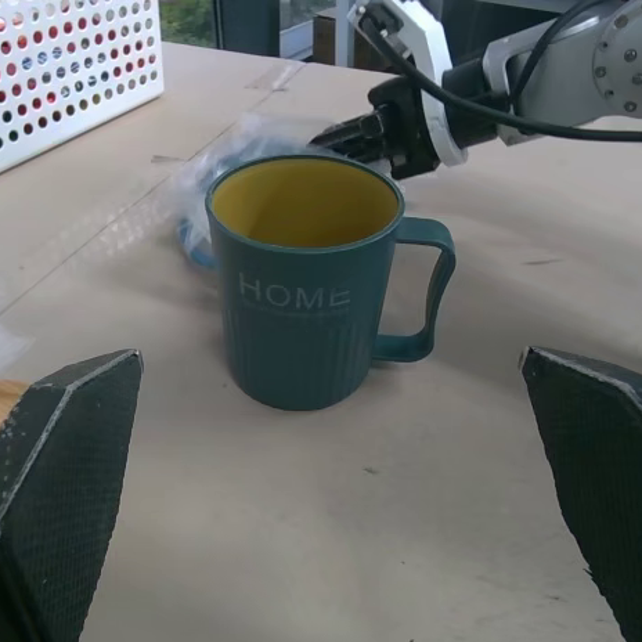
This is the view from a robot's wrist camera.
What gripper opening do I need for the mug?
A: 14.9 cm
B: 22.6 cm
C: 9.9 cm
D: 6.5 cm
C
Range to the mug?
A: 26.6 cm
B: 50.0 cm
A
